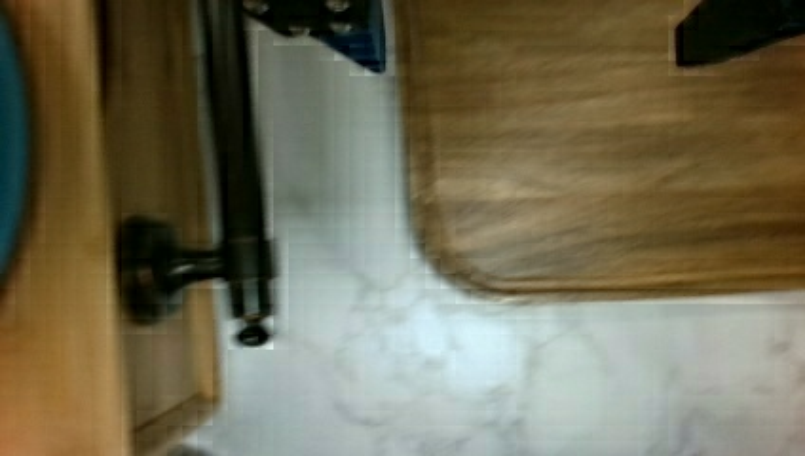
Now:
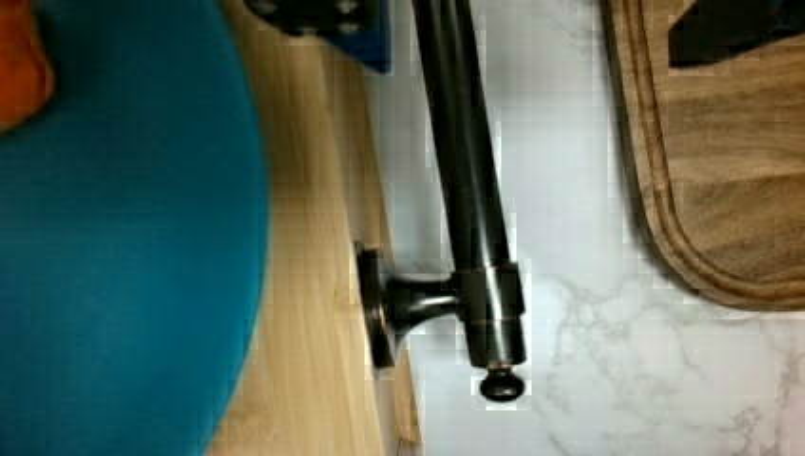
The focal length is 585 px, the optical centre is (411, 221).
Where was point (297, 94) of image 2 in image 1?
[80, 92]
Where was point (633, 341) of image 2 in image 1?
[409, 323]
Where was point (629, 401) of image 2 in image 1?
[402, 374]
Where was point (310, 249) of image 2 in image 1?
[78, 207]
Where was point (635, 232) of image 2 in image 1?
[415, 235]
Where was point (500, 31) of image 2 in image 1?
[319, 67]
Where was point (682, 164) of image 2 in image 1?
[445, 184]
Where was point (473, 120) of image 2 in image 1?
[244, 127]
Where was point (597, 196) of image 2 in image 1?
[387, 205]
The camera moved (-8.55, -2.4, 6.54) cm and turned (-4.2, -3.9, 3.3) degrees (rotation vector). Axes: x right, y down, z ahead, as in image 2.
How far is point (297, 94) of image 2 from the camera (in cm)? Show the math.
Match in image 1: (80, 92)
Lens distortion: small
Corrected for the turn = (80, 92) rotated by (4.2, 3.9, -3.3) degrees = (118, 70)
Shift in x = 118 - 297 = -179 px
Pixels from centre = 118 - 411 = -293 px
Depth = (focal length * move right - pixels from centre * move ahead) / shift = (585 * (-8.55) - (-293) * 6.54) / (-179) = (-5001.75 - (-1916.22)) / (-179) = -3085.53 / (-179) = 17.2 cm
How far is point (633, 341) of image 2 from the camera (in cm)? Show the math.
Match in image 1: (409, 323)
Lens distortion: small
Corrected for the turn = (409, 323) rotated by (4.2, 3.9, -3.3) degrees = (453, 278)
Shift in x = 453 - 633 = -180 px
Pixels from centre = 453 - 411 = 42 px
Depth = (focal length * move right - pixels from centre * move ahead) / shift = (585 * (-8.55) - 42 * 6.54) / (-180) = (-5001.75 - 274.68) / (-180) = -5276.43 / (-180) = 29.3 cm
